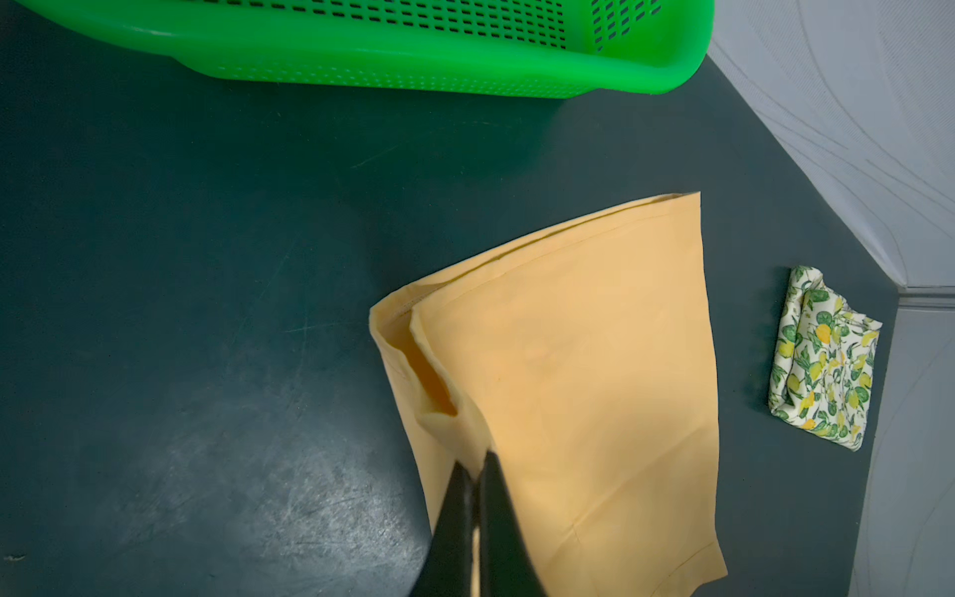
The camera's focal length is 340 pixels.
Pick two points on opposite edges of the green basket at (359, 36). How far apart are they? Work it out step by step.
Physical size ≈ 30.2 cm
Opposite edges: (134, 49), (706, 49)
Size in pixels = 706 − 134 = 572 px
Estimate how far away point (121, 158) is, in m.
0.182
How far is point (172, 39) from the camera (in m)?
0.121
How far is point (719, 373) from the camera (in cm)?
38.5
